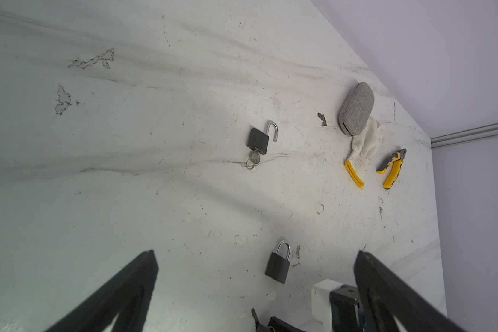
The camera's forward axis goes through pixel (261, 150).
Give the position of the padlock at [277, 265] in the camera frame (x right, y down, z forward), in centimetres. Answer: (2.7, 14.9, 27.8)
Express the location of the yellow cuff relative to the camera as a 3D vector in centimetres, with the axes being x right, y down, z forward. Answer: (19.0, 2.9, 42.7)
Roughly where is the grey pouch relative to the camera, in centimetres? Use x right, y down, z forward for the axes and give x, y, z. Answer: (20.5, -6.8, 43.2)
